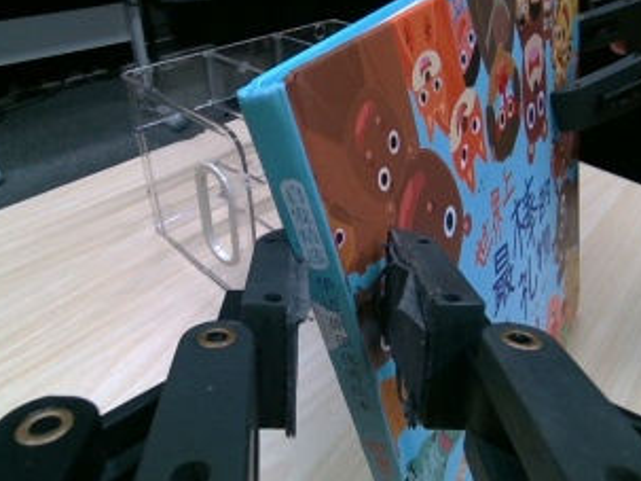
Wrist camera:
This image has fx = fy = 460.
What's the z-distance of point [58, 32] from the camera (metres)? 1.774 m
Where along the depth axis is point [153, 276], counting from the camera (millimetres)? 369 mm
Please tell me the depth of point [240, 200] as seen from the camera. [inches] 11.2 in
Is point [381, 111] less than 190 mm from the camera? yes
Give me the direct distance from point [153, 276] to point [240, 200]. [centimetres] 13.2 cm
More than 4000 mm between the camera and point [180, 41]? no
